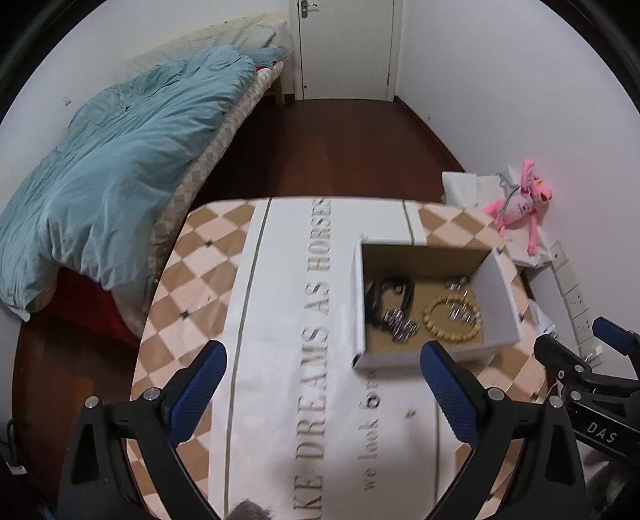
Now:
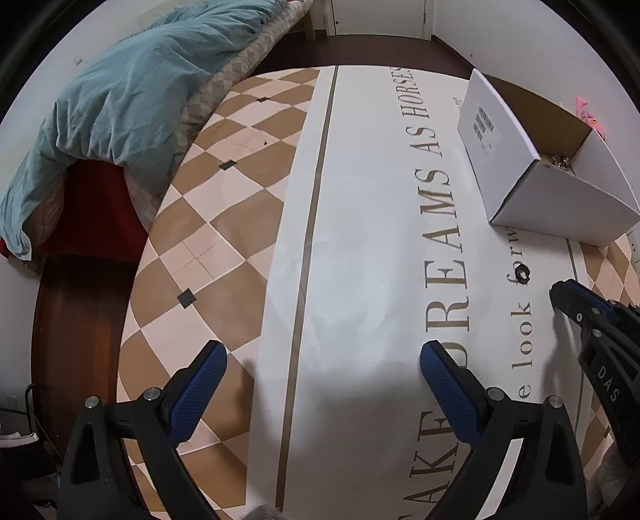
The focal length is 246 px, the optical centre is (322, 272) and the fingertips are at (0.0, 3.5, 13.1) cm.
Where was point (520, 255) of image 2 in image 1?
[375, 388]
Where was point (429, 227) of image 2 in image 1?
[305, 375]
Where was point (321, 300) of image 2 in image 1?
[241, 414]
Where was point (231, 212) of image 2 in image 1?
[190, 354]
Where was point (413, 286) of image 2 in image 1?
[291, 411]
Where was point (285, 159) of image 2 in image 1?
[221, 316]
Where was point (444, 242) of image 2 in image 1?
[312, 385]
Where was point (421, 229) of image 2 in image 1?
[299, 376]
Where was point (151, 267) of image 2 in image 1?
[143, 381]
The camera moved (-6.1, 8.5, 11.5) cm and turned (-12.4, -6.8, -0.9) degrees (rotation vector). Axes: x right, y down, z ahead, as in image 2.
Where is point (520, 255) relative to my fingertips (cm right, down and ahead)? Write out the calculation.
Match in image 1: (375, 388)
Lens distortion: too large to triangulate
Estimated depth ≈ 13.7 cm
Right of the camera ≈ 14.6 cm
Down from the camera ≈ -1.2 cm
From the fingertips = (right, down, depth) − fingertips = (14.6, -1.2, 13.7) − (0.0, 3.5, 13.1) = (14.6, -4.7, 0.6) cm
Would closing now pinch that exact spot? no
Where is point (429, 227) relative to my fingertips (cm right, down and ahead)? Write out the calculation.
Match in image 1: (305, 375)
Lens distortion: too large to triangulate
Estimated depth ≈ 15.2 cm
Right of the camera ≈ 7.2 cm
Down from the camera ≈ -3.0 cm
From the fingertips = (right, down, depth) − fingertips = (7.2, -3.0, 15.2) − (0.0, 3.5, 13.1) = (7.2, -6.5, 2.1) cm
Would closing now pinch that exact spot? no
